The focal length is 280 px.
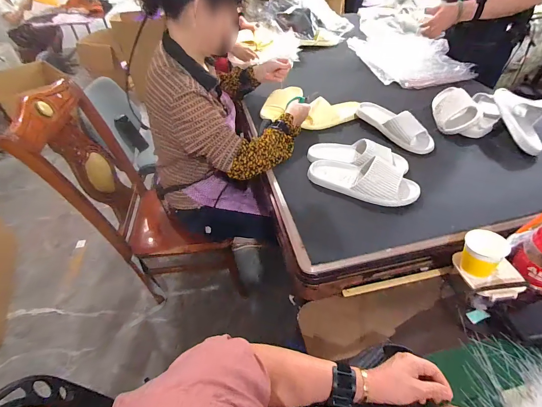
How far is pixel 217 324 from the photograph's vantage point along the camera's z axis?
1.34m

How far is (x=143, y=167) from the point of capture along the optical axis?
1350 mm

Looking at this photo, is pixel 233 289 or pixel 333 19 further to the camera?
pixel 333 19

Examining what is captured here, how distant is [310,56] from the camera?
4.541ft

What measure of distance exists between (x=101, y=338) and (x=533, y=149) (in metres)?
1.70

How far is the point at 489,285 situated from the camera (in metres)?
0.57

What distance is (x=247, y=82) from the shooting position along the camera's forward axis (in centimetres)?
107.0

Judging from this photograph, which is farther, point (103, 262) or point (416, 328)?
point (103, 262)

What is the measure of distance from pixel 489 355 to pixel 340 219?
1.243 ft

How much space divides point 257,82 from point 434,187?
0.71 metres

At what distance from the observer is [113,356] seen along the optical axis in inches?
48.00

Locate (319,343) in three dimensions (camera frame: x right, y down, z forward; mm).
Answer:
(100, 288, 587)

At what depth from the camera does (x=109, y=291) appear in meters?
1.44

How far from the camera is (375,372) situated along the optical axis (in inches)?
17.53

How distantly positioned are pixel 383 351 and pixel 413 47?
1339 mm

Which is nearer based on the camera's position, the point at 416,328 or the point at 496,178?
the point at 416,328

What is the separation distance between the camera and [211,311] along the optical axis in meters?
1.35

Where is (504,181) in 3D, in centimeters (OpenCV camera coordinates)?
(61.2, -5.8, 74.5)

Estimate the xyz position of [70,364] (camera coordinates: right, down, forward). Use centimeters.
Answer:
(-83.0, 66.6, 117.9)

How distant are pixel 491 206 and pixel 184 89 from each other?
793 mm

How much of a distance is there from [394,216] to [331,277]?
0.728 feet

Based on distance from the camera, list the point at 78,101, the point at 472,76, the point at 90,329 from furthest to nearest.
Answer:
the point at 90,329
the point at 472,76
the point at 78,101

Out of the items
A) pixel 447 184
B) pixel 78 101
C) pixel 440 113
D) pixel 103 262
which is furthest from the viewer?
pixel 103 262
